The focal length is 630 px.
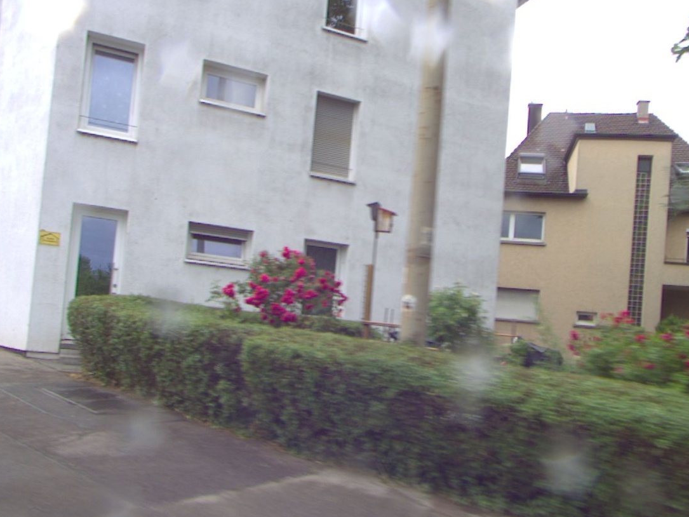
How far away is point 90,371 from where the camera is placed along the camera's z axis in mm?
8507

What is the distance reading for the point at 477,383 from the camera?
15.4 feet

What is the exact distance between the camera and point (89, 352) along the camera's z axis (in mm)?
8611

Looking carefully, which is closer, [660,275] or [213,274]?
[213,274]

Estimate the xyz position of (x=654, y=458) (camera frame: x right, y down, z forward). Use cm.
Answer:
(192, 119, 375)

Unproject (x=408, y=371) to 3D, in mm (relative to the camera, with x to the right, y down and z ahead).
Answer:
(502, 863, 4888)

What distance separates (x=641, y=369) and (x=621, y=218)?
67.6 ft

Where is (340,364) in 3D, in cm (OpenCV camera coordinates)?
(-3, 87, 530)

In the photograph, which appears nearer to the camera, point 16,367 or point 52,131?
point 16,367

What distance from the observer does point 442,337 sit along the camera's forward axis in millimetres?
6349

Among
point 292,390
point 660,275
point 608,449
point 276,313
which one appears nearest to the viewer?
point 608,449

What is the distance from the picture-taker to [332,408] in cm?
534

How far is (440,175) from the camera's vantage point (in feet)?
19.5

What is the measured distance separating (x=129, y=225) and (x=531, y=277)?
1784cm

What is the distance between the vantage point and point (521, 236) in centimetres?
2900

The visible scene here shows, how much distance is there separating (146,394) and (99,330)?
1.12m

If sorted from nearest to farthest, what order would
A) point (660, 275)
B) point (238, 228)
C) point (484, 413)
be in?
point (484, 413) → point (238, 228) → point (660, 275)

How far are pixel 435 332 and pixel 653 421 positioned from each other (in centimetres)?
280

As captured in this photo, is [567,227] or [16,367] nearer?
[16,367]

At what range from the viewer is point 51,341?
1011 centimetres

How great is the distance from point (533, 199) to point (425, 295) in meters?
20.6

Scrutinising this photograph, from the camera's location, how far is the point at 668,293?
25142 mm

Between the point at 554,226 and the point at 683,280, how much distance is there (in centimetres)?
513
